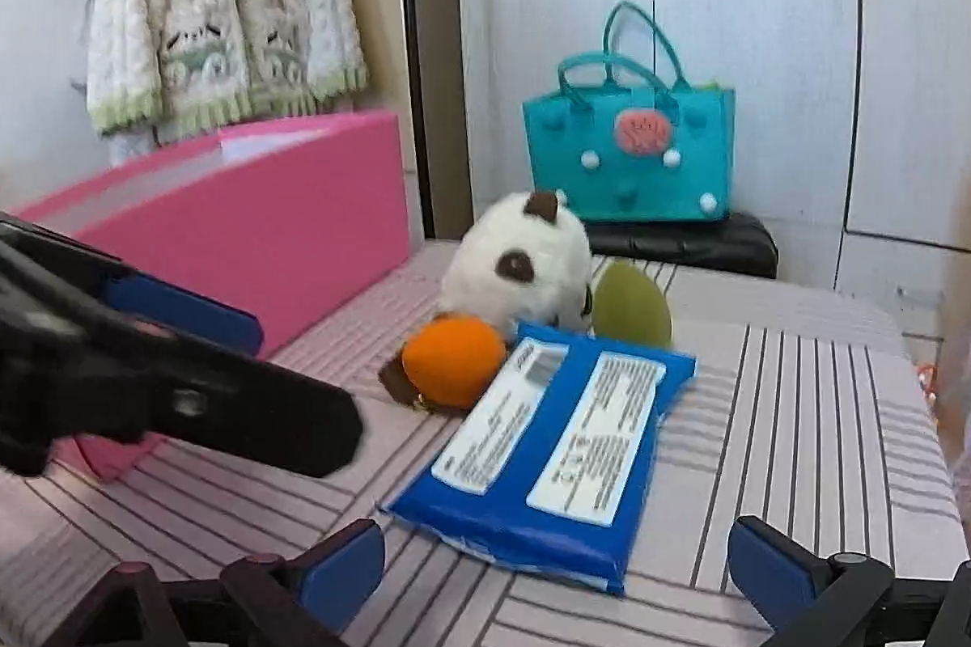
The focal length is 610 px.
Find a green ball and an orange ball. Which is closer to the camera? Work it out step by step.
Green ball: pixel (633, 308), depth ≈ 28.5 cm
Orange ball: pixel (453, 361), depth ≈ 24.8 cm
Comparison: 24.8 < 28.5
Closer to the camera: orange ball
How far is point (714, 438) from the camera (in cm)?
24.7
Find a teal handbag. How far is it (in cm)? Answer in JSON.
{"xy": [629, 153], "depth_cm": 82.7}
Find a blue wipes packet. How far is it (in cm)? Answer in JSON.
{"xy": [554, 444], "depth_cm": 22.0}
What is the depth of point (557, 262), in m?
0.29
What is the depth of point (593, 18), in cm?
88.6
